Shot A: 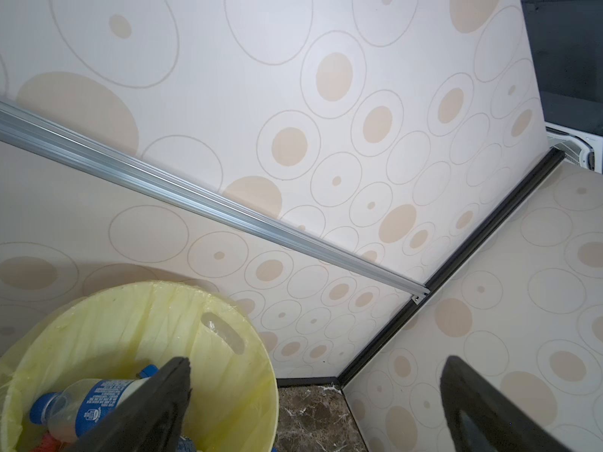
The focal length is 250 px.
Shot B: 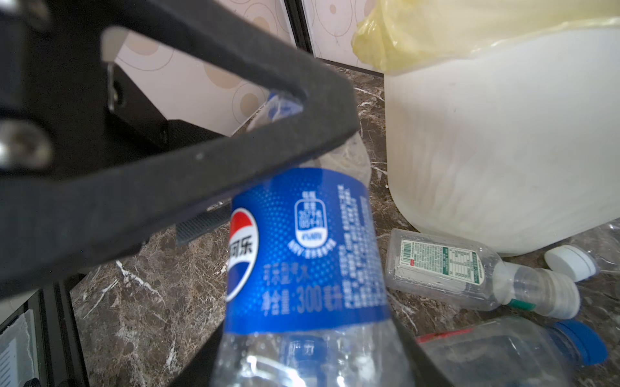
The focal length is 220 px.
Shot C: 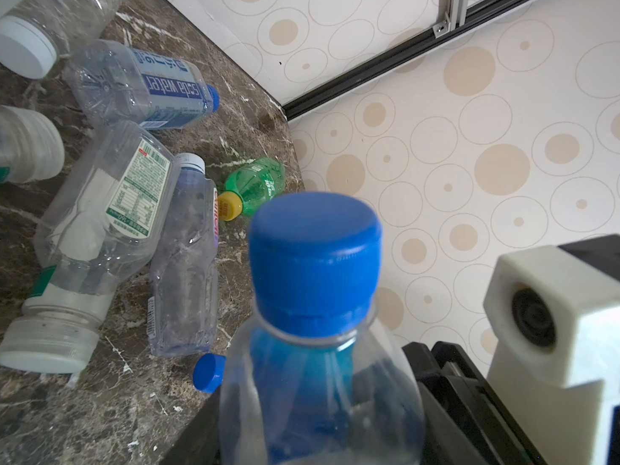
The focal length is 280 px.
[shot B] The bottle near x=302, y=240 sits 6 cm from the camera.
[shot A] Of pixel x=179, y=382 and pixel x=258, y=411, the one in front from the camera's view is pixel x=179, y=382.
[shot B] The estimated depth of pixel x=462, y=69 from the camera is 11 cm.
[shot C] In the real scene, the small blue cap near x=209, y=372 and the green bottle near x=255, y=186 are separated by 21 cm, point to point.
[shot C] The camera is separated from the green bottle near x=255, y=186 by 38 cm.
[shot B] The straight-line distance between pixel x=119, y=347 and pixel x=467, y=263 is 48 cm.
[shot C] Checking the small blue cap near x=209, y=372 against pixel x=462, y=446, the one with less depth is pixel x=462, y=446.
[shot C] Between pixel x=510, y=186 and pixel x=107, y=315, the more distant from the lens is pixel x=510, y=186.
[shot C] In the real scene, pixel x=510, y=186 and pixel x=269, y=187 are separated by 53 cm, point to point.
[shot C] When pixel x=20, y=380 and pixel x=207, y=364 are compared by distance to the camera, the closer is pixel x=20, y=380.
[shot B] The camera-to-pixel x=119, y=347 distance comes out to 32 cm.
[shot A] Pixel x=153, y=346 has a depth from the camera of 42 cm.
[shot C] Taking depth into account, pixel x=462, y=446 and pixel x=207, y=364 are 24 cm apart.
